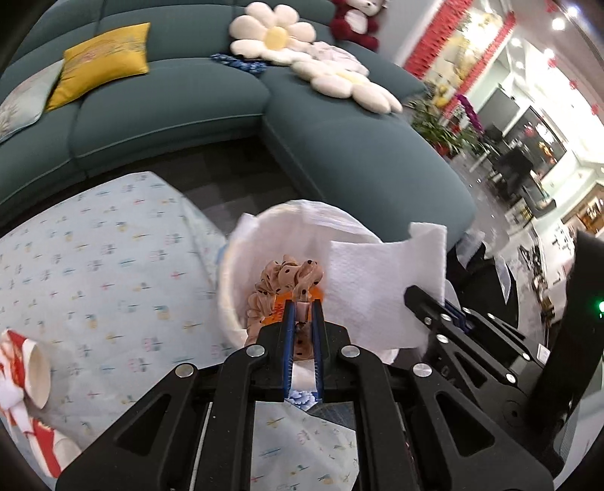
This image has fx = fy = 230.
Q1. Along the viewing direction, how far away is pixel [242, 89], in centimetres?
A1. 66.0 centimetres

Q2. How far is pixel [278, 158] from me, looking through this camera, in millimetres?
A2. 797 millimetres

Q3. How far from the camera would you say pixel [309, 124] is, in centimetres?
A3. 64.5 centimetres

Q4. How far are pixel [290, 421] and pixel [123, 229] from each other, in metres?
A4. 0.319 metres

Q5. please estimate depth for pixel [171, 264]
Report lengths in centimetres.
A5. 25.1 centimetres

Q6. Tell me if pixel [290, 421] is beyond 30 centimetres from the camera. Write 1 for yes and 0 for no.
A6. 0

